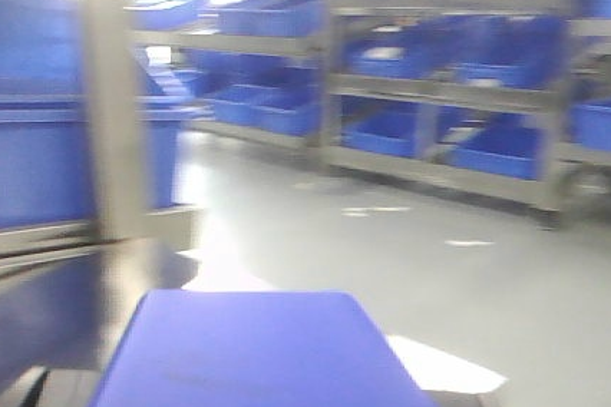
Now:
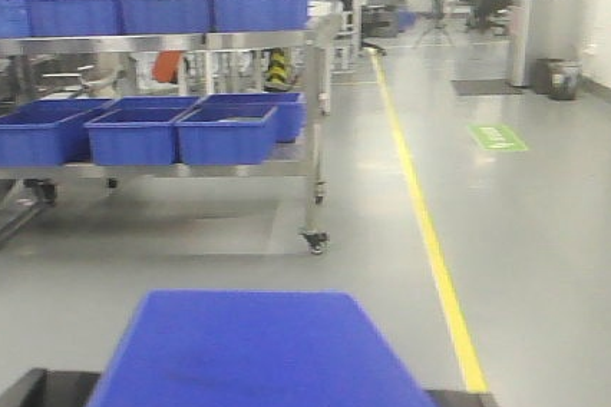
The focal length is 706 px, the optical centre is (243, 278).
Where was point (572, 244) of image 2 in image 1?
out of view
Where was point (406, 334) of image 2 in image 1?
[533, 329]
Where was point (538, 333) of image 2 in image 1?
out of view
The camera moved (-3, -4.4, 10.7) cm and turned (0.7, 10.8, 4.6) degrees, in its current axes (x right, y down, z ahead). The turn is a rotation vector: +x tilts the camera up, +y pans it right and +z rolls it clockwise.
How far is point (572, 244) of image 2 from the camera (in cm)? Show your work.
In image 1: out of view, so can't triangulate
Depth by eye ≈ 279.0 cm
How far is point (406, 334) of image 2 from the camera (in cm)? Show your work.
In image 1: (533, 329)
Lens distortion: small
With the camera's turn undone = (533, 329) rotated by (-0.7, -10.8, -4.6) degrees = (391, 318)
Parallax in y = 318 − 334 = -16 px
Pixels from centre = 318 − 278 = 40 px
Depth = (focal length × move down − pixels from centre × move ahead) ÷ parallax = (706 × (-4.4) − 40 × 10.7) ÷ (-16) = (-3106.4 − 428) ÷ (-16) = -3534.4 ÷ (-16) = 220.9 cm
